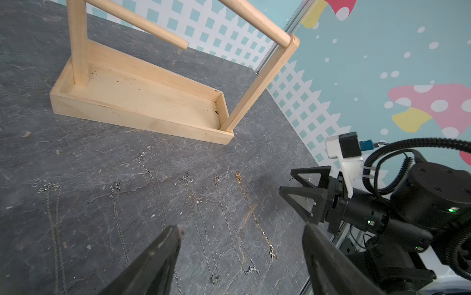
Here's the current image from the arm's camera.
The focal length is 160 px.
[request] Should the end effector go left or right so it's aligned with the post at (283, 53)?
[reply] right
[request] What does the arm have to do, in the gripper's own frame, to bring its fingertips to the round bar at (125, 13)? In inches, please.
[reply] left by 6.0 inches / up by 5.3 inches / forward by 8.3 inches
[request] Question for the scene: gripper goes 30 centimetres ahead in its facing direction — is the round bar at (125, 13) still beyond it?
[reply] no
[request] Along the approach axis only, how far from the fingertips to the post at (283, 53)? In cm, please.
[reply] 23.3 centimetres
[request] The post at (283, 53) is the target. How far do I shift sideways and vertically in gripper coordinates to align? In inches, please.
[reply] right by 2.9 inches / up by 3.5 inches
